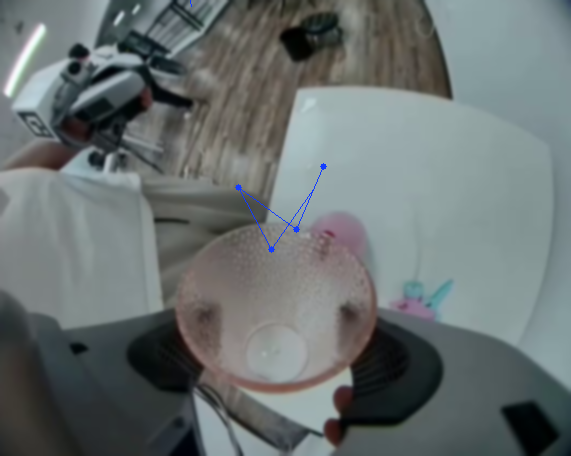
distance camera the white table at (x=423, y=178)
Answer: It's about 0.24 m away.
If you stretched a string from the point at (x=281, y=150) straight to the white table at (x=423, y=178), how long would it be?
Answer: Around 1.16 m, point to point.
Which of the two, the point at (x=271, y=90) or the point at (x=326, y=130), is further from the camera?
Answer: That's the point at (x=271, y=90).
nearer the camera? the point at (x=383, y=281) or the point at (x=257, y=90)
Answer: The point at (x=383, y=281) is the nearer one.
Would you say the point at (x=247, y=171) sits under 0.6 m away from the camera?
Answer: no
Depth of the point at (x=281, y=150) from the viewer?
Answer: It's roughly 1.24 m from the lens.
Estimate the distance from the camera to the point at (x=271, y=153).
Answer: Estimated at 1.28 m.
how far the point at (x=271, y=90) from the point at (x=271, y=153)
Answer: That's roughly 0.69 m.
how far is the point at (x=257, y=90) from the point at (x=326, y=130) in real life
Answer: Approximately 1.61 m.
